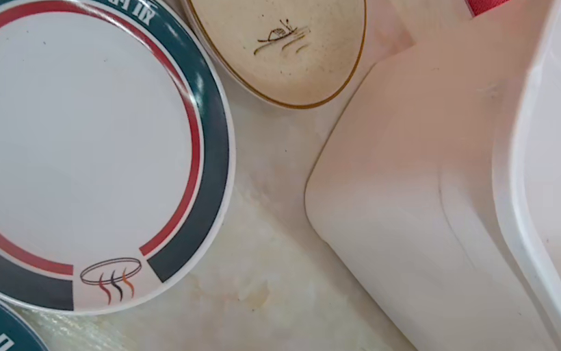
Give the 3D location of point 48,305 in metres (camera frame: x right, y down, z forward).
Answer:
(-0.118, 0.062, 0.229)

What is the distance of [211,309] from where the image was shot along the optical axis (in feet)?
1.008

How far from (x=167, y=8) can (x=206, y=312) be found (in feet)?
0.599

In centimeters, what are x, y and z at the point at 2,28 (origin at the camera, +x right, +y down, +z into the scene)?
(-14.1, -6.9, 24.0)

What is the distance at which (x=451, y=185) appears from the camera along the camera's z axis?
0.259 meters

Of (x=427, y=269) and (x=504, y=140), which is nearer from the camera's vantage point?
(x=504, y=140)

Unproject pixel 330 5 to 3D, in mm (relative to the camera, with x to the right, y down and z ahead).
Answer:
(42, -131, 396)

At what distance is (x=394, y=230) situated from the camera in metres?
0.305

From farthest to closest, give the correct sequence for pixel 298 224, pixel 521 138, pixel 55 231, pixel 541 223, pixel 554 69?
pixel 541 223, pixel 554 69, pixel 298 224, pixel 55 231, pixel 521 138

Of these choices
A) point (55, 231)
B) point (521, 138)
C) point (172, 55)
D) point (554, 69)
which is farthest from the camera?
point (554, 69)

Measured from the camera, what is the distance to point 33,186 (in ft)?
0.801

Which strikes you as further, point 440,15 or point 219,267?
point 440,15

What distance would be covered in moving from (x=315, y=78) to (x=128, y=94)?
153mm

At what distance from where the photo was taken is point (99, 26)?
0.273 meters

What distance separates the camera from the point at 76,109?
262 mm

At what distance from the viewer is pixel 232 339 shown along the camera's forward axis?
0.314 meters

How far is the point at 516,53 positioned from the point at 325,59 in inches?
6.04

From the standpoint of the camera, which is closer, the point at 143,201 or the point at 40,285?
the point at 40,285

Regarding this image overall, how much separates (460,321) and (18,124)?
314 millimetres

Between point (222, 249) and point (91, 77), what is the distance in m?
0.131

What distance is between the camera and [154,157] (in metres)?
0.287

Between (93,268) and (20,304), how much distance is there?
0.041 meters

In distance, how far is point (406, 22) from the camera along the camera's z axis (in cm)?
49.0
